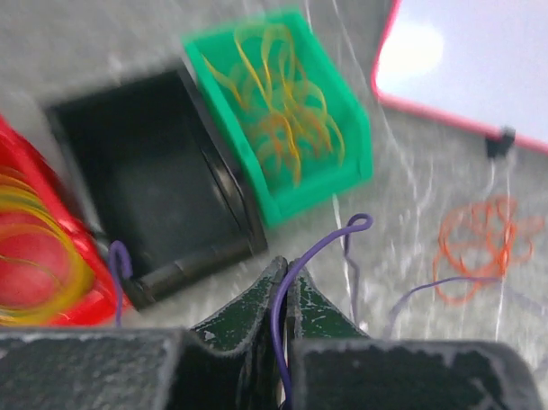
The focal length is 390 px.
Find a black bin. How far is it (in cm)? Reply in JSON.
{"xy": [161, 189], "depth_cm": 37.5}
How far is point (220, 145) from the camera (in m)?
0.317
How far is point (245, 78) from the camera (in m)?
0.397
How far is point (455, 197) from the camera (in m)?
0.436
